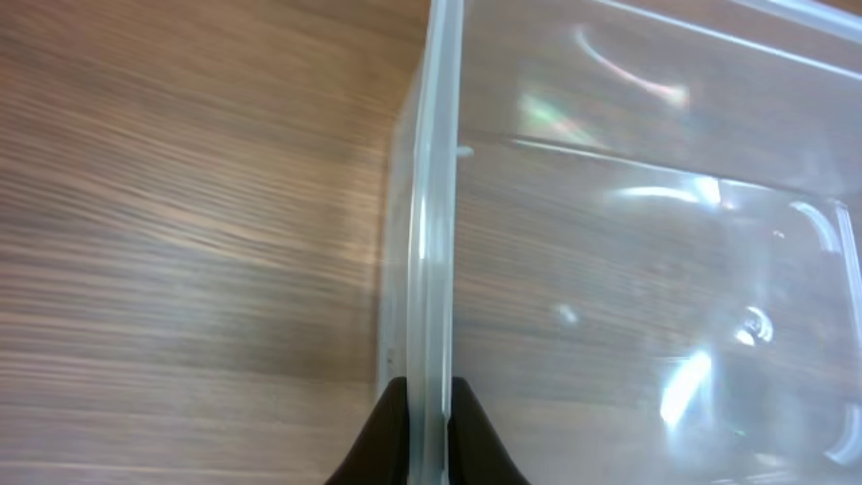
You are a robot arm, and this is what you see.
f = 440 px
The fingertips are 81 mm off the table.
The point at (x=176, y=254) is 0 mm above the table.
